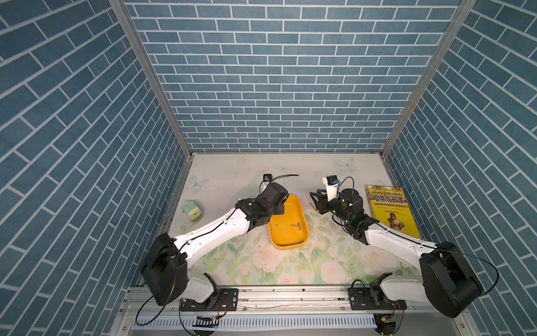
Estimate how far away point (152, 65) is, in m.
0.874
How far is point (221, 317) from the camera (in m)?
0.716
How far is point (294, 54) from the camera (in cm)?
84.2
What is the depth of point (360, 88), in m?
0.962
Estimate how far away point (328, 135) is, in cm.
118.0
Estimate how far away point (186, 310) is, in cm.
72.9
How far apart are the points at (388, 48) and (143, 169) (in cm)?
111.9
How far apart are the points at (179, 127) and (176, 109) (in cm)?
10.3
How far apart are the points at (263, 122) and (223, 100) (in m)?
0.227
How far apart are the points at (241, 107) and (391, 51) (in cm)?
69.4
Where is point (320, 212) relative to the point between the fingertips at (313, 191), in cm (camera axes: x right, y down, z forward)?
1.2, 6.7, -8.6
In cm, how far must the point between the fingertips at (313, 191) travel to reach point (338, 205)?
14.8
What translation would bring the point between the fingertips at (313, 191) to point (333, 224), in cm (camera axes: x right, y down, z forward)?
11.0, 16.1, 8.9
